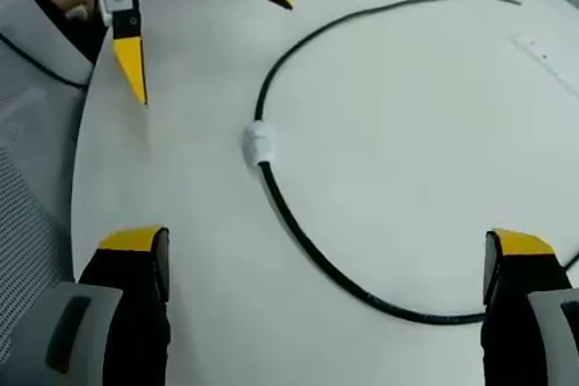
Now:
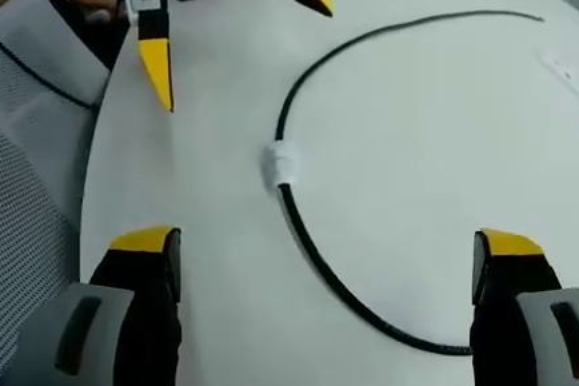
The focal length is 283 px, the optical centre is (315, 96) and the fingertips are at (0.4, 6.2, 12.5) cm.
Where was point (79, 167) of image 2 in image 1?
[67, 162]
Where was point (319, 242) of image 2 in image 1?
[301, 218]
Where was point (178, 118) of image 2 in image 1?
[154, 110]
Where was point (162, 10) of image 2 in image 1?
[134, 9]
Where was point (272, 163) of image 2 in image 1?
[251, 142]
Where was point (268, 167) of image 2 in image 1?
[248, 146]
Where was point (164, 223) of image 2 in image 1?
[152, 221]
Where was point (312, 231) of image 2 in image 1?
[293, 207]
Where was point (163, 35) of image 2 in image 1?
[136, 33]
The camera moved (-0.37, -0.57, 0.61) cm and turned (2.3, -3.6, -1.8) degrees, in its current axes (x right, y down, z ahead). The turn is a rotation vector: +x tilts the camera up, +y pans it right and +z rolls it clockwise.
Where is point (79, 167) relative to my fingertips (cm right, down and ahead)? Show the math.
Match in image 1: (67, 162)
Lens distortion: too large to triangulate
Estimated depth ~ 19.8 cm
Right of the camera ~ -23.0 cm
Down from the camera ~ 7.0 cm
From the fingertips = (right, down, depth) - fingertips = (-23.0, 7.0, 19.8) - (0.4, 6.2, 12.5) = (-23.4, 0.8, 7.3) cm
Would the fingertips close on that exact spot? no
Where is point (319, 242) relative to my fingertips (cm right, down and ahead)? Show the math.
Match in image 1: (301, 218)
Lens distortion: too large to triangulate
Estimated depth ~ 15.8 cm
Right of the camera ~ 0.3 cm
Down from the camera ~ 9.0 cm
From the fingertips = (right, down, depth) - fingertips = (0.3, 9.0, 15.8) - (0.4, 6.2, 12.5) = (-0.1, 2.8, 3.3) cm
Would the fingertips close on that exact spot? no
